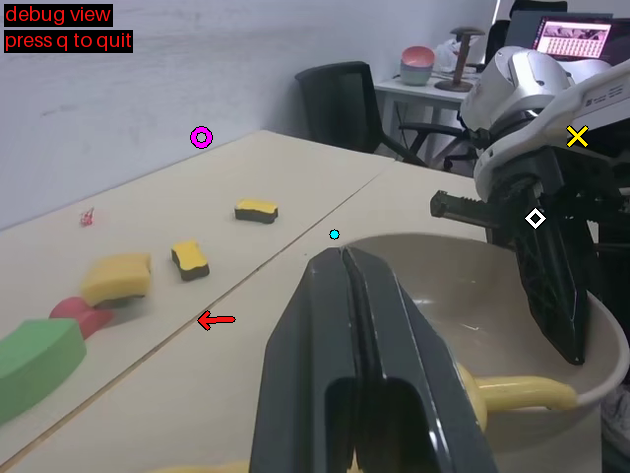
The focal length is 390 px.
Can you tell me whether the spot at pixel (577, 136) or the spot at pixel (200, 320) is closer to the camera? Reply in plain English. That's the spot at pixel (577, 136).
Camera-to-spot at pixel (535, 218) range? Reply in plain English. Around 20.0 cm.
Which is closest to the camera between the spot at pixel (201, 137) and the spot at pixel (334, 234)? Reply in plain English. It looks like the spot at pixel (334, 234) is nearer.
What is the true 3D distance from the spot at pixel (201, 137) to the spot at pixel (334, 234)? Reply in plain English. Approximately 44.3 cm.
